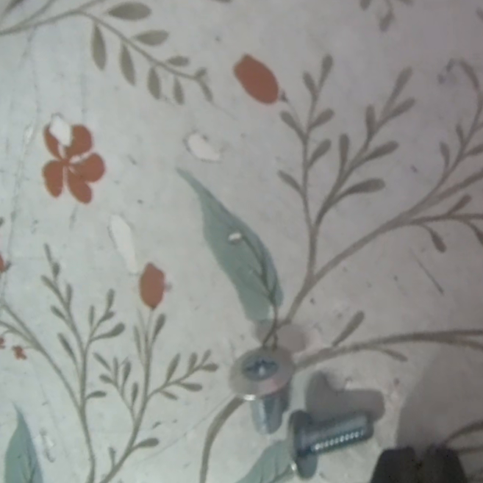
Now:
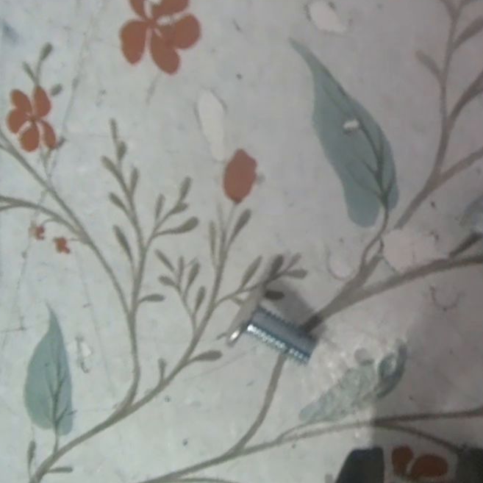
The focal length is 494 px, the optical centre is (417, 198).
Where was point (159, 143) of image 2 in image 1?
[84, 262]
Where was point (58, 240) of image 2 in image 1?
[16, 348]
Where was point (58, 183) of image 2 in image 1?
[10, 300]
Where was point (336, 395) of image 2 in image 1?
[258, 474]
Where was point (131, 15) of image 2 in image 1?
[49, 156]
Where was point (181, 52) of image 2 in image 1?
[92, 185]
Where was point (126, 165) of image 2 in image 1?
[61, 282]
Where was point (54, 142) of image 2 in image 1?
[2, 266]
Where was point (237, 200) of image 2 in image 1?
[152, 306]
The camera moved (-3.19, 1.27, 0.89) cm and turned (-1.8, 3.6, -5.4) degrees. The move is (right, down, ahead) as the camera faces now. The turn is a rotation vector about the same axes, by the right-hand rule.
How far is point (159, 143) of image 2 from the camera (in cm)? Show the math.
In image 1: (84, 262)
Lens distortion: small
With the camera's turn undone = (84, 262) rotated by (1.8, -3.6, 5.4) degrees = (34, 214)
Disparity in x = 34 − 159 = -125 px
Pixels from centre = 34 − 417 = -383 px
Depth = (focal length × move right − pixels from centre × move ahead) ÷ disparity = (494 × (-3.19) − (-383) × 0.89) ÷ (-125) = (-1575.86 − (-340.87)) ÷ (-125) = -1234.99 ÷ (-125) = 9.9 cm
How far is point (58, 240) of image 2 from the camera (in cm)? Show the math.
In image 1: (16, 348)
Lens distortion: small, but non-square pixels can throw off triangulation
Depth ≈ 10.9 cm
